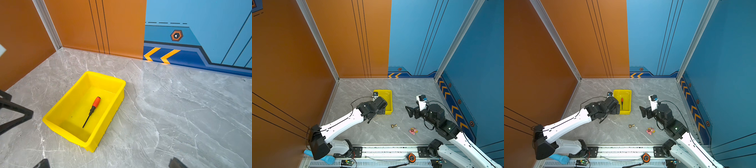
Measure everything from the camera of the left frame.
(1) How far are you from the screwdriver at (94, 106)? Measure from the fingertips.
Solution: 0.358 m away.
